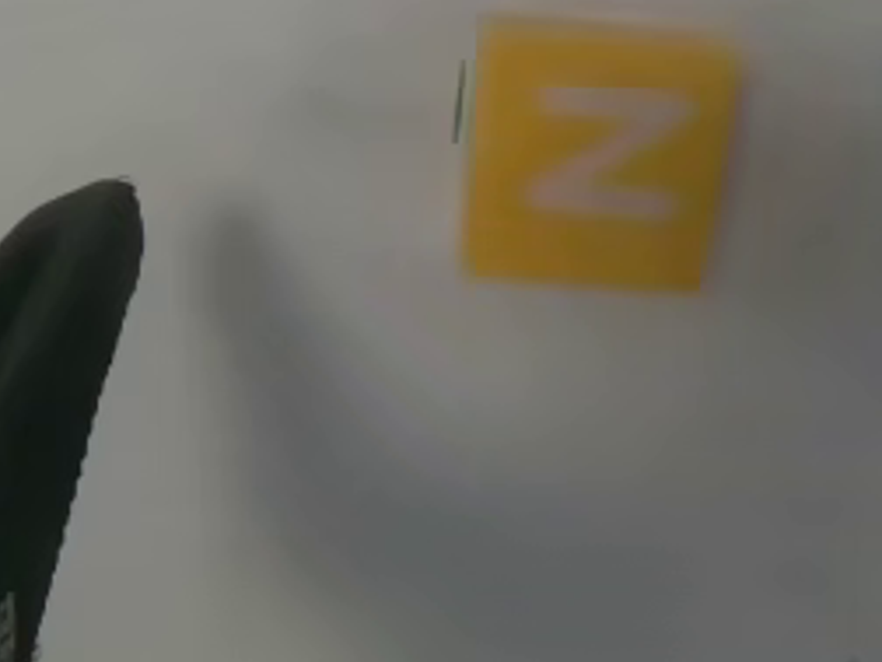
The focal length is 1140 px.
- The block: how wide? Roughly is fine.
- My estimate is 3 cm.
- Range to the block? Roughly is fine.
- The camera is 13 cm from the block.
